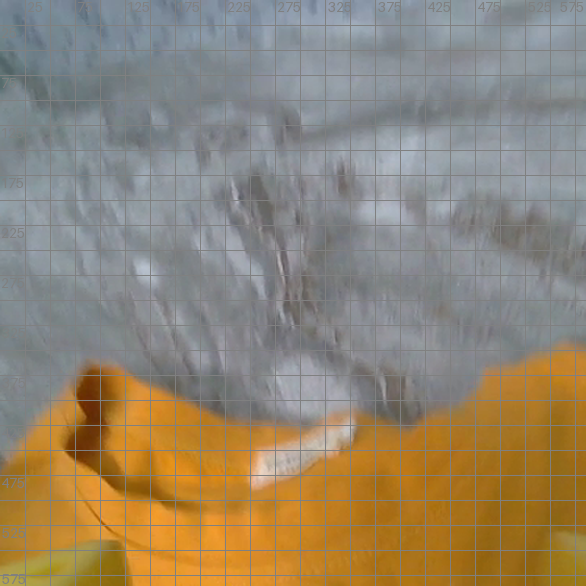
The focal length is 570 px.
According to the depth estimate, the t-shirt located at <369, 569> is 0.171 metres from the camera.
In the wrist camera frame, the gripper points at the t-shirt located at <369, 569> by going down.
